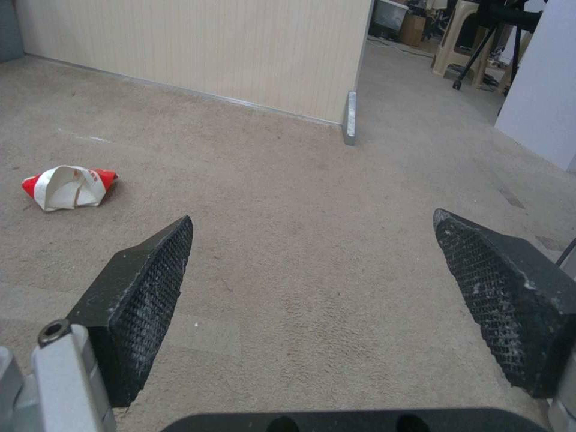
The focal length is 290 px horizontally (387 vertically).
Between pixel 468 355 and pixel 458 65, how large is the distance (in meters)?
2.547

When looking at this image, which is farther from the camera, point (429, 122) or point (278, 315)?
point (429, 122)

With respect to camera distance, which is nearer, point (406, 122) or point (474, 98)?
point (406, 122)

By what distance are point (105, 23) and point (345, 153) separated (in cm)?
98.3

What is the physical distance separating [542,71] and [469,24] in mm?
1125

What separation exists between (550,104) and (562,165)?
0.739ft

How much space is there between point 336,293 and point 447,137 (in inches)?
42.69

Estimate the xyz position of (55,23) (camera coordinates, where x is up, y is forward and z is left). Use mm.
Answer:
(562, 1116, 900)

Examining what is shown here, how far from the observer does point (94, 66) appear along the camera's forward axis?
46.51 inches

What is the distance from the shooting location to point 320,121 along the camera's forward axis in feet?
3.925

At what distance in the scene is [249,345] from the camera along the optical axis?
0.464 m

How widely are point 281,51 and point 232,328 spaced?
874 mm

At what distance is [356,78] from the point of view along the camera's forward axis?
113.0 centimetres

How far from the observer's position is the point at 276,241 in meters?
0.650

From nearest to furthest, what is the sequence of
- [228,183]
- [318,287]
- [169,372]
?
1. [169,372]
2. [318,287]
3. [228,183]

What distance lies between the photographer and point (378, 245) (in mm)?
697

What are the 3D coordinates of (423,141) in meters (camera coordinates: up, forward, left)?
(0.242, 1.252, -0.577)

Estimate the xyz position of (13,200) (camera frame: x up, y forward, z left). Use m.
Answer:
(0.025, 0.588, 0.559)

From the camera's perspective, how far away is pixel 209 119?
1030 millimetres

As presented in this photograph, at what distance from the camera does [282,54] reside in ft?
3.638

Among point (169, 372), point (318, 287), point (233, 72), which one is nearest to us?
point (169, 372)

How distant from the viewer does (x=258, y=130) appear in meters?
1.037

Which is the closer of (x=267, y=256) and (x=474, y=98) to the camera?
(x=267, y=256)
